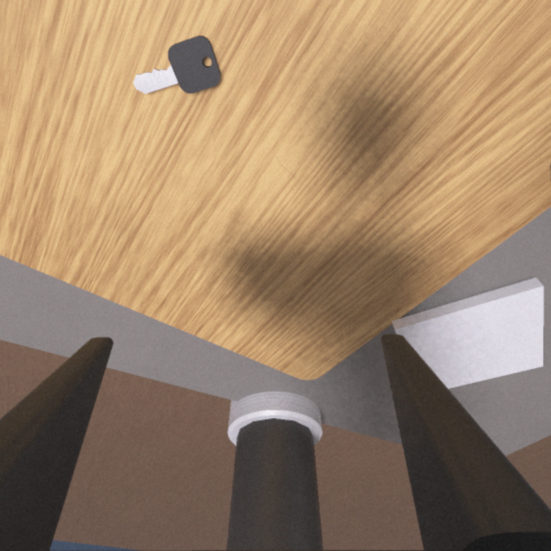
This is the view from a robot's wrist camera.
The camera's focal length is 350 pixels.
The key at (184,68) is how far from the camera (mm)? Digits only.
148
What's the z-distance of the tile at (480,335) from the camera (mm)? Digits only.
252
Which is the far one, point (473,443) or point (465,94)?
point (465,94)
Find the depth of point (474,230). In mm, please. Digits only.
205
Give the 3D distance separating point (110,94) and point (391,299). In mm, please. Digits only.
202
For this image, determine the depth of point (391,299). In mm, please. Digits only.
241
